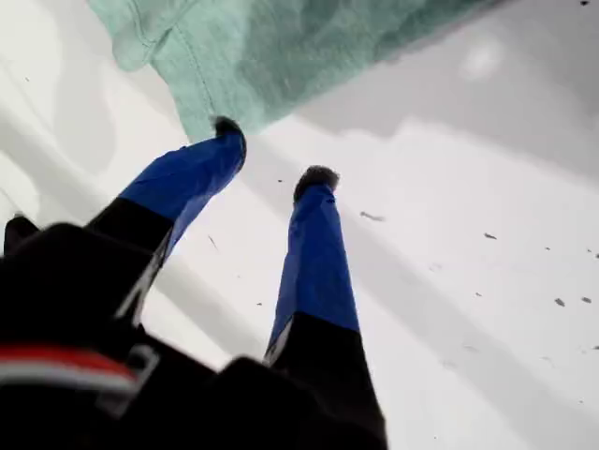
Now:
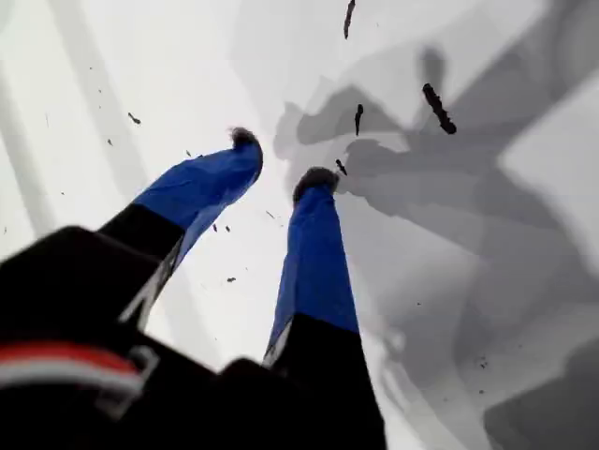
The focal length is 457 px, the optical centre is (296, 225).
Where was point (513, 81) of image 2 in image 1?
out of view
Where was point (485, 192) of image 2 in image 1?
out of view
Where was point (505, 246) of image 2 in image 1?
out of view
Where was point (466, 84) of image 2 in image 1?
out of view
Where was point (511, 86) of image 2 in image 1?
out of view
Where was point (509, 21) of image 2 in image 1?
out of view
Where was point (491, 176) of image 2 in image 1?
out of view
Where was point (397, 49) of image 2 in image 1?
out of view
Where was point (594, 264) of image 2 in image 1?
out of view
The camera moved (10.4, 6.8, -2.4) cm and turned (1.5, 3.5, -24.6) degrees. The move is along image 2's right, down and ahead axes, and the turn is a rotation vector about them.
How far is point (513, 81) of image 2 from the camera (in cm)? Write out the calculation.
Match in image 1: out of view, so can't triangulate
Depth by eye ≈ 12.5 cm
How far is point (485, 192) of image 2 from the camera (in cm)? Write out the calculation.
Match in image 1: out of view, so can't triangulate
Depth by eye ≈ 14.0 cm
